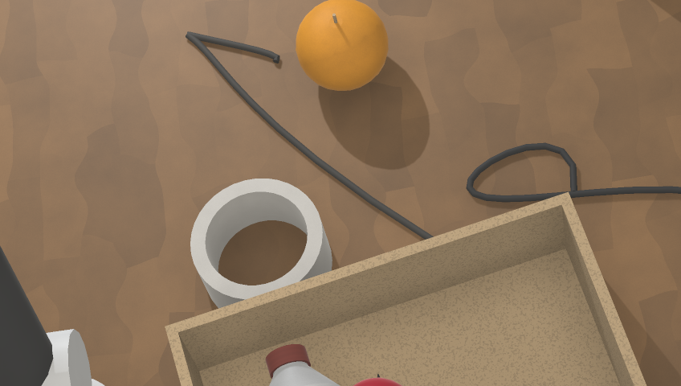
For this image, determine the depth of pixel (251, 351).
1.4 meters.
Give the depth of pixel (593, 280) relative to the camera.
1.3 meters.
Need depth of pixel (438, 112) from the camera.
1.5 meters.
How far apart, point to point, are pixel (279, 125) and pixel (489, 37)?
0.2 meters.
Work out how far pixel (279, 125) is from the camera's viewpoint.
1.5 meters.
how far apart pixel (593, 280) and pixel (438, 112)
0.2 meters.
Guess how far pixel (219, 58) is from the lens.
1.6 meters.
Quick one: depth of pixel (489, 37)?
1.5 meters.
